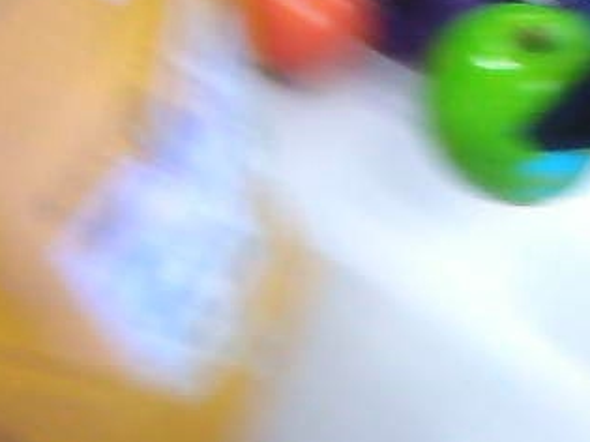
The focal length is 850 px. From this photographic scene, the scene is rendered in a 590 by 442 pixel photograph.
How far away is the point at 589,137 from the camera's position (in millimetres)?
264

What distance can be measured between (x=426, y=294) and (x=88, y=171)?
247 mm

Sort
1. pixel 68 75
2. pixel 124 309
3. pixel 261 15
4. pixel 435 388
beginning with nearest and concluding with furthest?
pixel 68 75 < pixel 124 309 < pixel 435 388 < pixel 261 15

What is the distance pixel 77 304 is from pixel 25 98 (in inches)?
2.46

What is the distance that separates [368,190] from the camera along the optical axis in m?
0.48

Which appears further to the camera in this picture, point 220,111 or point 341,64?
point 341,64

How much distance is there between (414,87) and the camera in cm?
52.3

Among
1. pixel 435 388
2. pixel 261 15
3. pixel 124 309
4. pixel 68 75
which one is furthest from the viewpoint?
pixel 261 15

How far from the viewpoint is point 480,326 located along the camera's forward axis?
410mm

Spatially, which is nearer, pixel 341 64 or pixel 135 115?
pixel 135 115

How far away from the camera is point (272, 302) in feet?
1.17

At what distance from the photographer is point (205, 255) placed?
10.76 inches

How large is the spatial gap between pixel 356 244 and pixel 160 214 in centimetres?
22.0

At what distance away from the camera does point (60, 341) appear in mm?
241

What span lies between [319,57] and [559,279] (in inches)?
7.55

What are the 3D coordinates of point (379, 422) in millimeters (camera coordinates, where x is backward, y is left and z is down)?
(-390, -38, 90)

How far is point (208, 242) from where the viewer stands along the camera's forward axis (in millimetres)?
274

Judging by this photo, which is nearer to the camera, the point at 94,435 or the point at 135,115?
the point at 135,115

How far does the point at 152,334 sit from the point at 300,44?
27.2cm

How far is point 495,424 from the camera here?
37.9 centimetres

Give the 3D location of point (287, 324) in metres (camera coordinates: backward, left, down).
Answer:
(-0.403, 0.003, 0.048)

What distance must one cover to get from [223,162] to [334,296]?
0.579 ft

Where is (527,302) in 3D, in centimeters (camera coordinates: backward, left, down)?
(-41.4, -11.4, 4.1)
